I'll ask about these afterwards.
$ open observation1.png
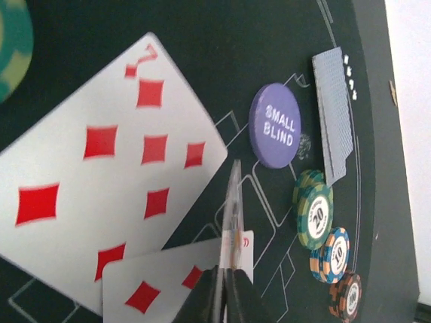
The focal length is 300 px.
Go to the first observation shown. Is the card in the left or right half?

left

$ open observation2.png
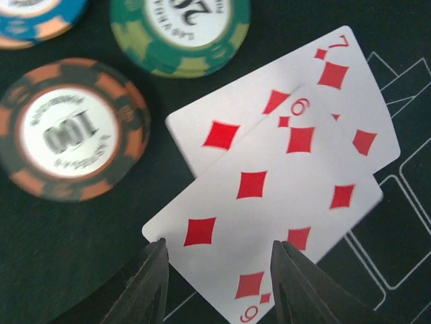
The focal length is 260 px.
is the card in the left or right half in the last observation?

right

